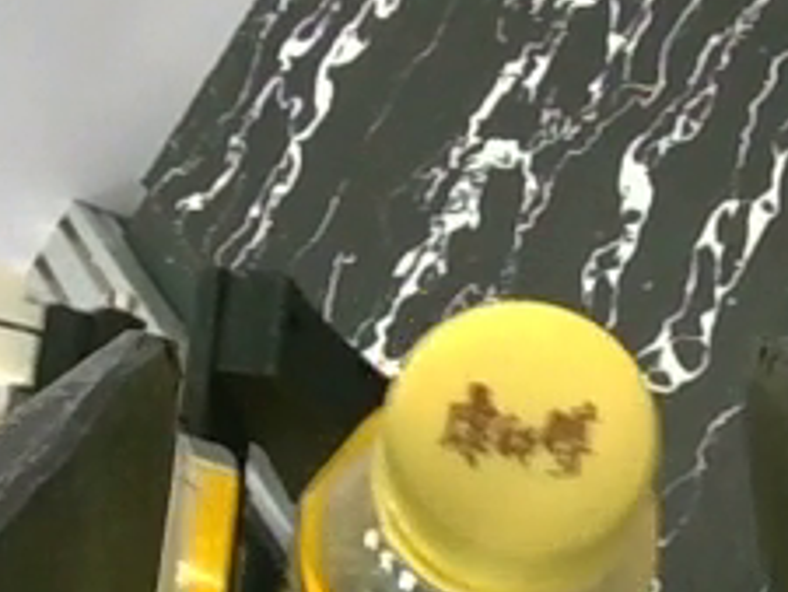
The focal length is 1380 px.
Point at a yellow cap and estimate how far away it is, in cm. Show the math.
Position in the image: (513, 478)
Edge pixels: (388, 407), (637, 499)
Size in pixels = √((637 - 388)² + (499 - 407)²) = 265 px
True size ≈ 2.9 cm
Distance = focal length × true size / size in pixels = 1380 × 2.9 / 265 = 15.1 cm
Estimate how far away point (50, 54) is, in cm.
79.6
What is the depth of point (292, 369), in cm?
25.9
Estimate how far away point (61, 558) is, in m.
0.11
